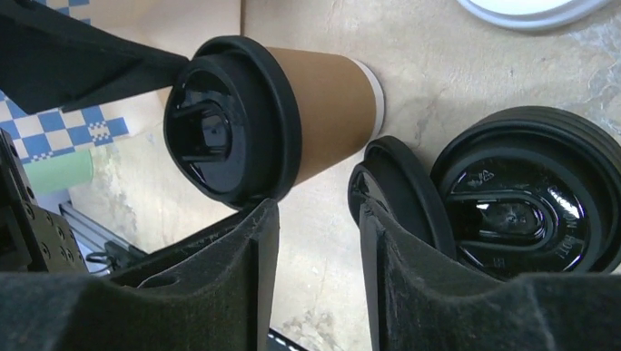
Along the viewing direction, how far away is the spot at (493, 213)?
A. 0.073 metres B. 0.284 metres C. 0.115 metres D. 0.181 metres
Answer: D
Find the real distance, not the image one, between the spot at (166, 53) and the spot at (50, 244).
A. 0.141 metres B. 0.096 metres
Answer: B
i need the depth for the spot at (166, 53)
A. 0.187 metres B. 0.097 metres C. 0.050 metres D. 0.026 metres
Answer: A
